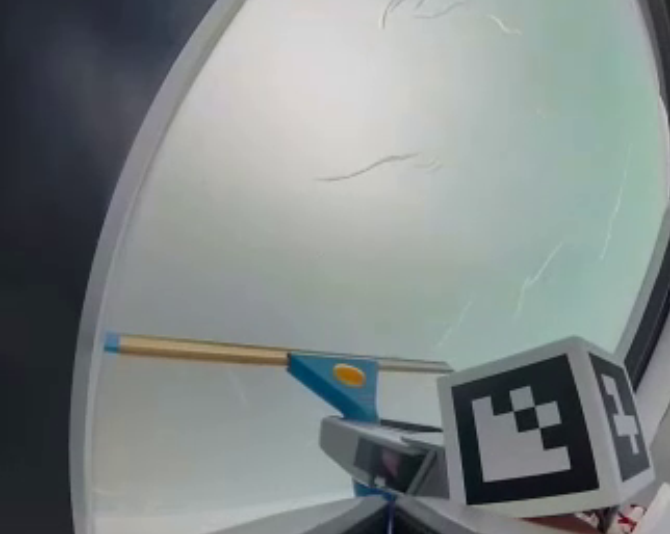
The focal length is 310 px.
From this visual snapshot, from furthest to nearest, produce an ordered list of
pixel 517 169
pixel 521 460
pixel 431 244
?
pixel 517 169 → pixel 431 244 → pixel 521 460

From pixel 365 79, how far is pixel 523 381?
0.248m

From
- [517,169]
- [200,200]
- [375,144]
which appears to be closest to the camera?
[200,200]

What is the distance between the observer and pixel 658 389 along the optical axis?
1294mm

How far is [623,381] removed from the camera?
0.104 metres

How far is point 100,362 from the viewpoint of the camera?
0.187m

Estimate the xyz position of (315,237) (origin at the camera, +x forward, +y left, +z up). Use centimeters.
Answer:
(25.4, 1.6, 2.3)

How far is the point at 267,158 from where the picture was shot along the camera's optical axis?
0.225m

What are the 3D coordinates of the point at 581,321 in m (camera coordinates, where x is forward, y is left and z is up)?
(0.634, -0.610, -0.107)

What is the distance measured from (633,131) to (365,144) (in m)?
0.845

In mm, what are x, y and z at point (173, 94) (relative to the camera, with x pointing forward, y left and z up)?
(178, 96, 105)

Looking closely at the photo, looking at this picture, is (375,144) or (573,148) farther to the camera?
(573,148)

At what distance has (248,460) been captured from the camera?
25.5cm

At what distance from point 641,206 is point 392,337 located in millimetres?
1068

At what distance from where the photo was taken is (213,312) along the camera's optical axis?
22.5 cm

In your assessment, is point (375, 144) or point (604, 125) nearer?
point (375, 144)

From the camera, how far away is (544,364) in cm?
9.9

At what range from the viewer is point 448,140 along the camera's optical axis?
11.81 inches

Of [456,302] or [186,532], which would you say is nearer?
[186,532]

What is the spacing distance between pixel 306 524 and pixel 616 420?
12.0 centimetres

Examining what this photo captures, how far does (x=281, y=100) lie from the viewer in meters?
0.221

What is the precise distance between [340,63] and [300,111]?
52mm

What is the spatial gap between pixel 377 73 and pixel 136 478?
0.385 meters
